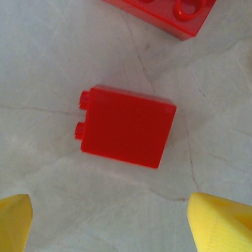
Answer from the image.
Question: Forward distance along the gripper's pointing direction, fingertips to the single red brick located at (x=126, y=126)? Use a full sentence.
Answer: For the fingertips to be even with the single red brick located at (x=126, y=126), the arm must advance 15 millimetres.

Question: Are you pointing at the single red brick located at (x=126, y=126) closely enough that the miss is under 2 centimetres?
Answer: no

